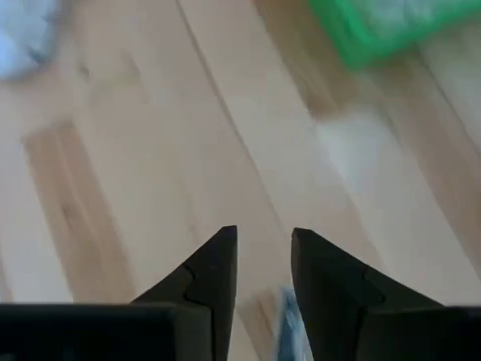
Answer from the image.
Would you say the small pale packet located at column 289, row 321 is left or right of the gripper? Right.
In the end effector frame, what up/down move lines me up with the small pale packet located at column 289, row 321 (centimeters)? Down by 8.2 cm.
Tell me the distance between the camera and the small pale packet located at column 289, row 321. [centimeters] 18.3 cm.
